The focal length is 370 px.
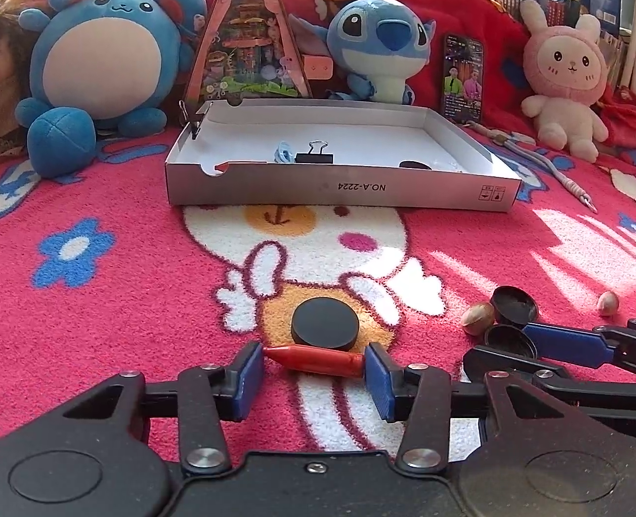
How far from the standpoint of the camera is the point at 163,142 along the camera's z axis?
1.230 ft

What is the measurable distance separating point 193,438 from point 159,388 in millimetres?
35

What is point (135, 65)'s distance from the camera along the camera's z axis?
343 millimetres

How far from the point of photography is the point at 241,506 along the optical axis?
48 mm

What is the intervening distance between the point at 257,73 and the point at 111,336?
1.258ft

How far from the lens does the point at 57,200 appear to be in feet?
0.86

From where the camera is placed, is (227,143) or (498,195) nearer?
(498,195)

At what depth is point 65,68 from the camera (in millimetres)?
299

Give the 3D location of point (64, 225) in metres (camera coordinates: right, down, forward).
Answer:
(-0.193, -0.026, 0.233)

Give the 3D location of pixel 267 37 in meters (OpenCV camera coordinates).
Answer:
(-0.064, -0.280, 0.406)

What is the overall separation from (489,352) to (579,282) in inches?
6.16

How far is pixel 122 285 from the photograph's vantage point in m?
0.19

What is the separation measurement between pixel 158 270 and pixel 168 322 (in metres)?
0.04

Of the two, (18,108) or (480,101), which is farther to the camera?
(480,101)

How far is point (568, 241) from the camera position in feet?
0.91

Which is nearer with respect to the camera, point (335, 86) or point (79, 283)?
point (79, 283)

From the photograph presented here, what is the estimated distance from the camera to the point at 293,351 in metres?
0.15
